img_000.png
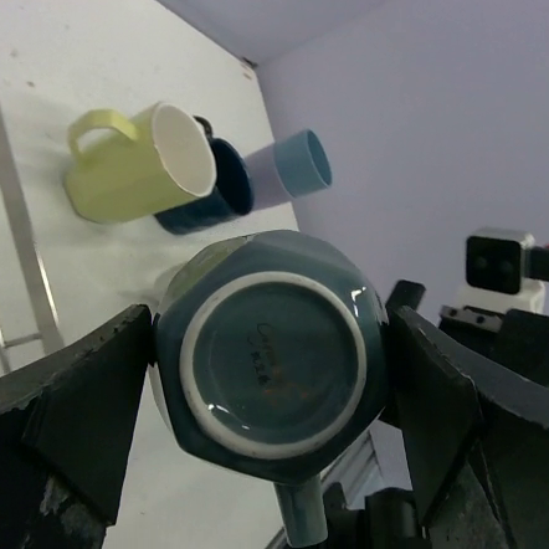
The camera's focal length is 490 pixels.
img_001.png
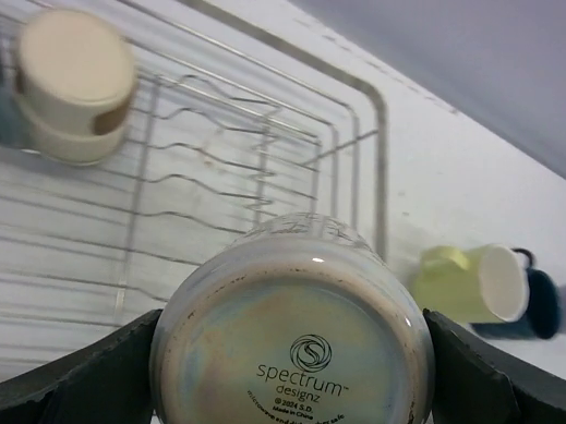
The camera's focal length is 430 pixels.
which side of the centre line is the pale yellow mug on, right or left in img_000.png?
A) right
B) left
B
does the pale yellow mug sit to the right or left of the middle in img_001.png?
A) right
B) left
A
